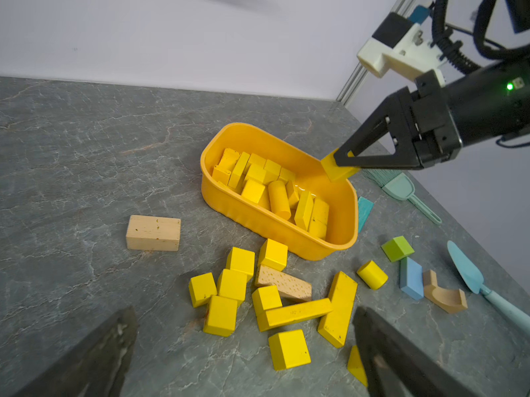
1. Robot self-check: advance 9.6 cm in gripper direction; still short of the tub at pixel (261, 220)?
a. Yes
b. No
a
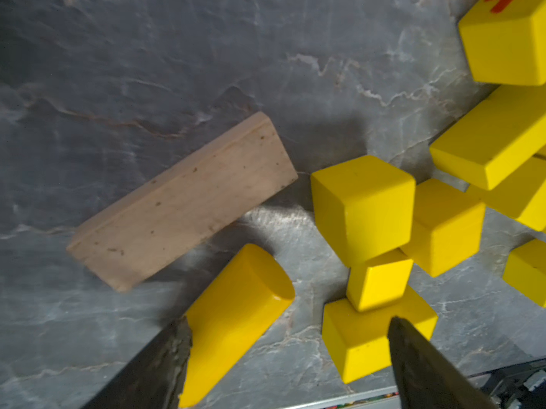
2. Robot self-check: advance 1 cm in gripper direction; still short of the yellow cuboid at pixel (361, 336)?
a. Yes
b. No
a
